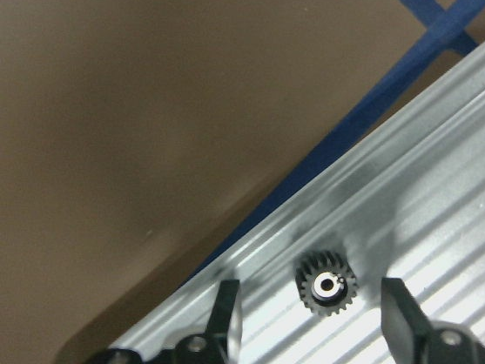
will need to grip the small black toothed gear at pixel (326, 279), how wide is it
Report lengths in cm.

2.2 centimeters

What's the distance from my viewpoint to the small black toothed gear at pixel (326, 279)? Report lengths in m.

0.150 meters

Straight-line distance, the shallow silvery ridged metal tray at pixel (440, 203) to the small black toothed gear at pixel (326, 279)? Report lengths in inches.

2.1 inches

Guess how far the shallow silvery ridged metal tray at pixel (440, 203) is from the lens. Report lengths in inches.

6.3 inches

